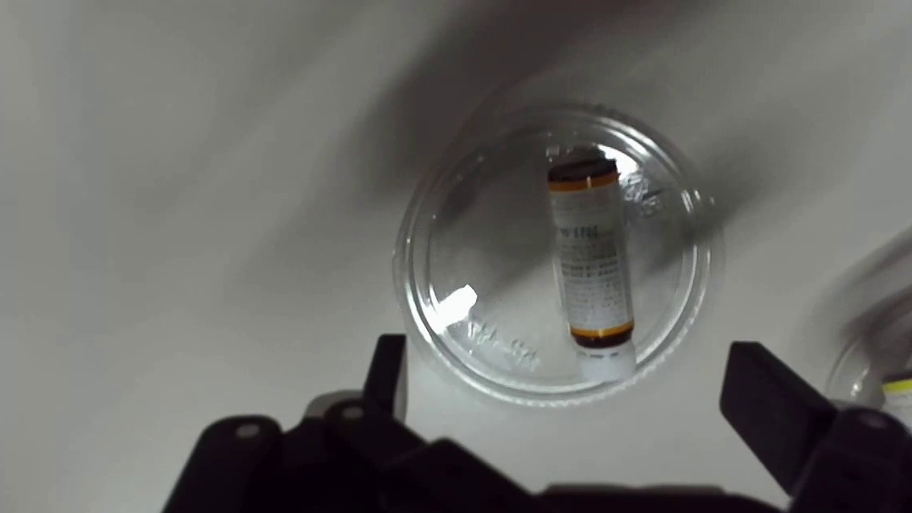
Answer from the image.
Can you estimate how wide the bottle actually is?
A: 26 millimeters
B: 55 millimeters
A
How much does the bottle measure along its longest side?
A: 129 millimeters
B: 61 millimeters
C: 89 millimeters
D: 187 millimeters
C
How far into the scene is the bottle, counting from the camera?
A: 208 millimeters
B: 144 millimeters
A
